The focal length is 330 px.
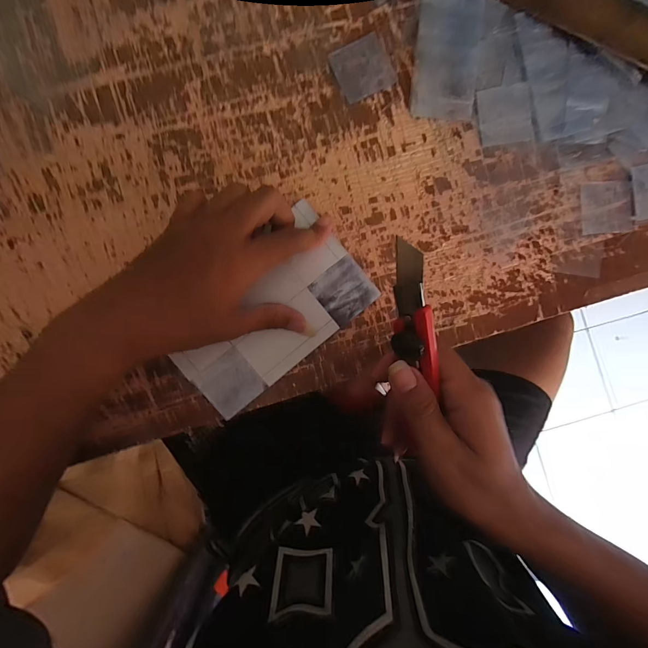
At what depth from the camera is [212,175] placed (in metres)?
0.29

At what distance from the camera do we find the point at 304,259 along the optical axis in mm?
285

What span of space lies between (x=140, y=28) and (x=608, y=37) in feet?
1.31

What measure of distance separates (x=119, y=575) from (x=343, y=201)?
1112 millimetres

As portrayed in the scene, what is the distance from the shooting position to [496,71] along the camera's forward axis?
28.9 cm

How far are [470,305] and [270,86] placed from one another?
0.843ft

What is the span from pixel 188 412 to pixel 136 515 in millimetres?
947

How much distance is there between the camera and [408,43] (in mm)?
292

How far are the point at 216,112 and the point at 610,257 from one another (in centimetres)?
36.9

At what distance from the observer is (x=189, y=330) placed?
0.711 feet

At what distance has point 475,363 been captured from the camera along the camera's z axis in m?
0.63

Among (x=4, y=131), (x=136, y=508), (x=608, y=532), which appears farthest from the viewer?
(x=608, y=532)

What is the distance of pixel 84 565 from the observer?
81.3 centimetres

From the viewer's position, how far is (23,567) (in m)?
0.69

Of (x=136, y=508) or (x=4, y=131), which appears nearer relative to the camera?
(x=4, y=131)

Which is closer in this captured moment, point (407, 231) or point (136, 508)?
point (407, 231)

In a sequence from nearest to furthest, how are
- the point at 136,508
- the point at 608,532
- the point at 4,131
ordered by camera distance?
the point at 4,131 < the point at 136,508 < the point at 608,532

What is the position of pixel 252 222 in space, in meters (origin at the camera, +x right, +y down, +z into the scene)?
(-0.051, -0.072, 0.237)

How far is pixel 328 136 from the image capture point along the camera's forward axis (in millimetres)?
289

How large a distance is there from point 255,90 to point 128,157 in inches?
4.81

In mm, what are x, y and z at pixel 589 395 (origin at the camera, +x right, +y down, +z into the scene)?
(1025, 278, 1290)

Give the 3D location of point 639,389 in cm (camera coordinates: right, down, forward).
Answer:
(116.1, 24.2, 122.8)
